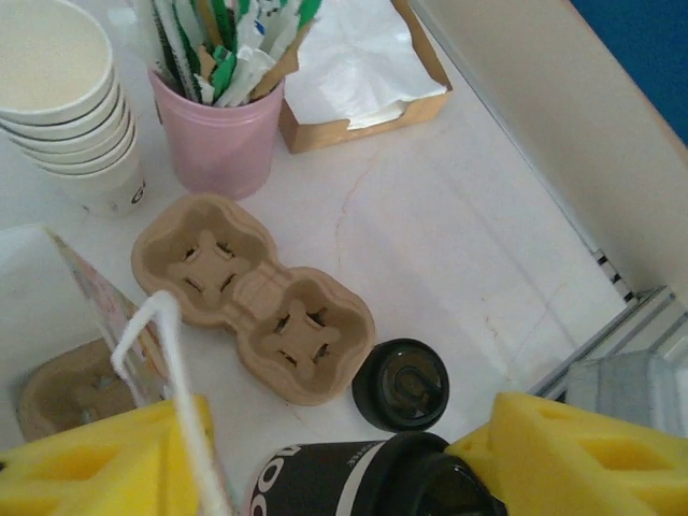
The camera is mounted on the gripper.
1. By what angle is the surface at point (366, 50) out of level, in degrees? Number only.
6
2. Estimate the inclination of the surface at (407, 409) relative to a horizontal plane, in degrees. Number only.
6
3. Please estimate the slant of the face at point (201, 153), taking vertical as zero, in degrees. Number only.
0
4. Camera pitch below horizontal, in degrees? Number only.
67
